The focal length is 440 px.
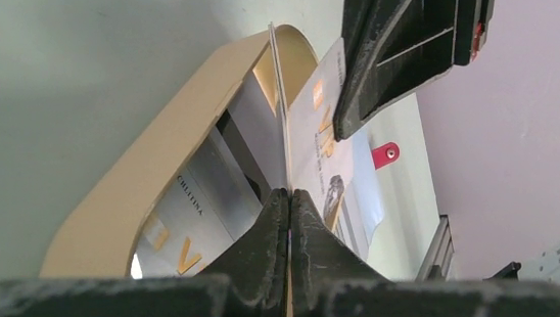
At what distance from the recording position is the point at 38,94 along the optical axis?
14.5 centimetres

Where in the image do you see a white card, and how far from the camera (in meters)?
(325, 124), 0.192 meters

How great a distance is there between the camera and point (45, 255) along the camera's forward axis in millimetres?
139

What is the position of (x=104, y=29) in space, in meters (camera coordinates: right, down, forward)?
(-0.069, -0.051, 0.173)

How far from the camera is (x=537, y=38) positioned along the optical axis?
0.732 metres

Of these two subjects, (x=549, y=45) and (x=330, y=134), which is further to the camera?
(x=549, y=45)

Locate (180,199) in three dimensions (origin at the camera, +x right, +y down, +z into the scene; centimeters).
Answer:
(-3.5, 1.5, 15.8)

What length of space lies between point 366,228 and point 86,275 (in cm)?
30.2

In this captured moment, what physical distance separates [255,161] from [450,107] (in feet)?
2.303

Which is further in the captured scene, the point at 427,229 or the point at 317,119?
the point at 427,229

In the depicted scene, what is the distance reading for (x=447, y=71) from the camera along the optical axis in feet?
0.735

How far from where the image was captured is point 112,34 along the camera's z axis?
0.176 m

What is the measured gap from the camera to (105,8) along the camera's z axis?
0.576 feet

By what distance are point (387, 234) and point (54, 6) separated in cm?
40.2

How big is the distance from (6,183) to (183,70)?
0.331 ft

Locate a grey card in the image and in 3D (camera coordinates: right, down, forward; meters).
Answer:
[202, 195], at (-0.029, 0.014, 0.169)

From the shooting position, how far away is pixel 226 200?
0.182m

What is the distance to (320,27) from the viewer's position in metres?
0.390

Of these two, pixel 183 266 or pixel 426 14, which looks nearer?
pixel 183 266
